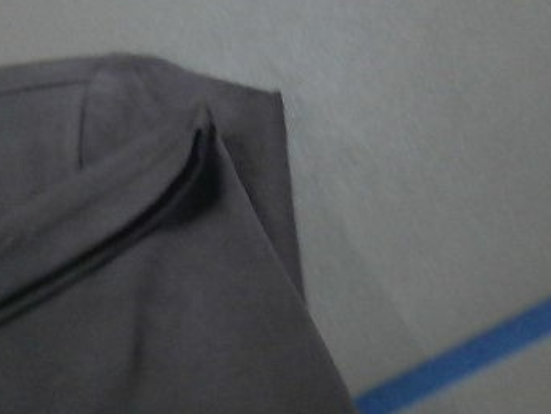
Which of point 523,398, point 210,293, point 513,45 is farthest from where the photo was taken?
point 513,45

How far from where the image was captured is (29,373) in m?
0.237

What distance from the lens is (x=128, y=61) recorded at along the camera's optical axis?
0.916 feet

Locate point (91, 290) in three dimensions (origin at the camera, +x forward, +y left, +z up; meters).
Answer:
(0.245, 0.062, -0.028)

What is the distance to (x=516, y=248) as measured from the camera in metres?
0.235

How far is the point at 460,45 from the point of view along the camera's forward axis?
26.6 cm

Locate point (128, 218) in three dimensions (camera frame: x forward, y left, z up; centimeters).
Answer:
(25.3, 5.1, -0.4)

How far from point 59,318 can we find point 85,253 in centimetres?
2.4

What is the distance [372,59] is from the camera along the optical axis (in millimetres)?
269

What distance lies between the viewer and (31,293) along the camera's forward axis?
9.75 inches

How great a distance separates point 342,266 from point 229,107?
7.2cm

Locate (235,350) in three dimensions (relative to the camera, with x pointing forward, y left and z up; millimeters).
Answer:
(231, 13, -46)

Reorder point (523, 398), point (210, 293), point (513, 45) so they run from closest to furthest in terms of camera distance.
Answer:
point (523, 398) → point (210, 293) → point (513, 45)

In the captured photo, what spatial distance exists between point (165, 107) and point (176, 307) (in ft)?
0.247

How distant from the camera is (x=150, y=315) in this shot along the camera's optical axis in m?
0.239

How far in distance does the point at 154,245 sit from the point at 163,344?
0.035 m

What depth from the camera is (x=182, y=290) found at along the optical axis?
241 mm

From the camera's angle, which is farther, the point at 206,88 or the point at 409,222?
the point at 206,88

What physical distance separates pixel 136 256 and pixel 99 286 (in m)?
0.016

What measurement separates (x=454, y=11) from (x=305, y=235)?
98mm

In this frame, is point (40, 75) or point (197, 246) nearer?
point (197, 246)

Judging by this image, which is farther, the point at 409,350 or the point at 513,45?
the point at 513,45

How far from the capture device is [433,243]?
239mm
